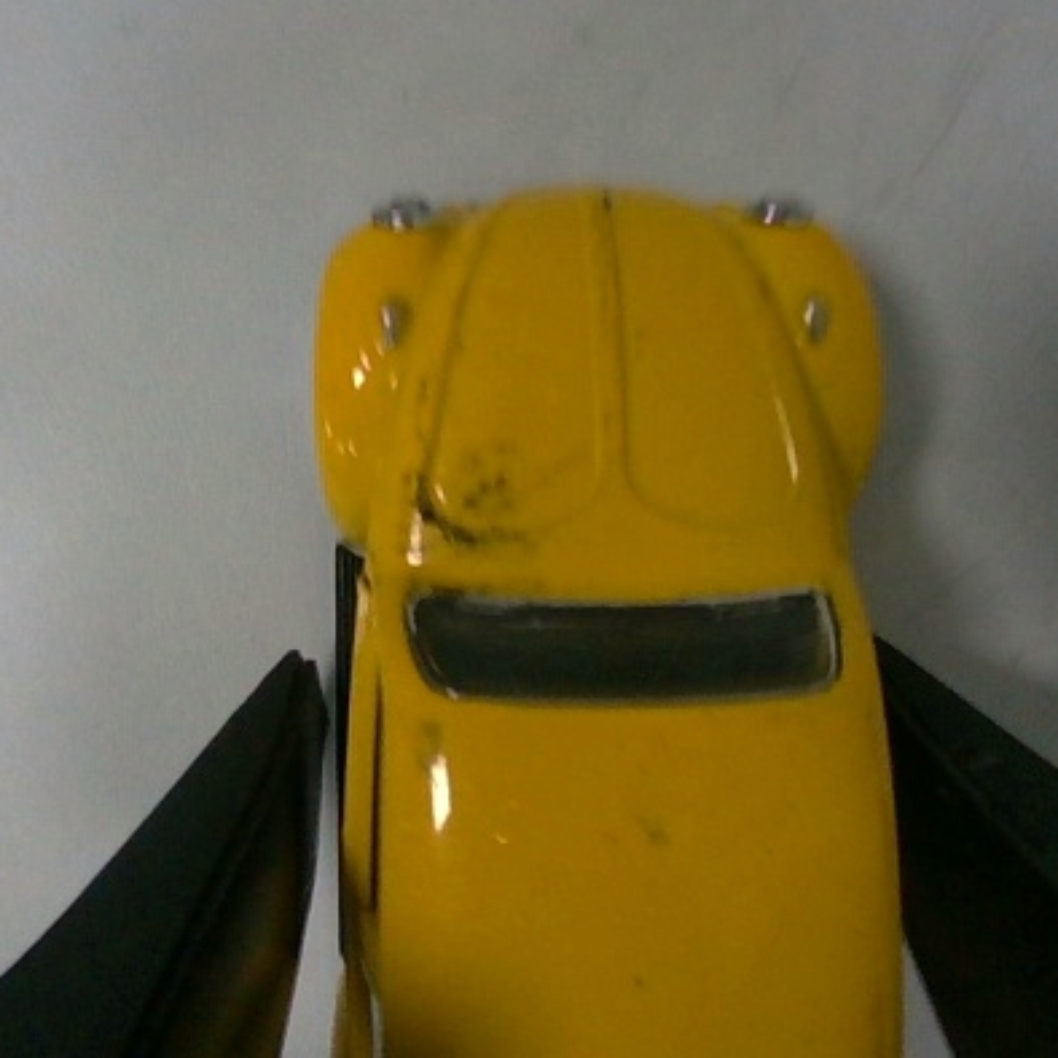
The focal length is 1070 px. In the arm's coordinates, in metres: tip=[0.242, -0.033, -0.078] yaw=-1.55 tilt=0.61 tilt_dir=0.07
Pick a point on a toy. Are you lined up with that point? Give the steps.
Toy: at (600, 398)
Going straight down, the gripper lands at: (527, 666)
Offset right in the picture: about 0.004 m
Offset up in the picture: about 0.023 m
Picture right, in the arm's axes = (cos(yaw), sin(yaw)) = (cos(-1.55), sin(-1.55)) = (0.021, -1.000)
Picture up, in the arm's axes = (-sin(yaw), cos(yaw)) = (1.000, 0.021)
Move = offset right * picture right + offset up * picture up = 0.004 * (0.021, -1.000) + 0.023 * (1.000, 0.021) = (0.023, -0.004) m
Goal = tip + move = (0.242, -0.033) + (0.023, -0.004) = (0.265, -0.037) m
Length of the move = sqrt(0.023^2 + (-0.004)^2) = 0.023 m
Lined up (within 0.02 m)? 0.023 >= 0.02, so no
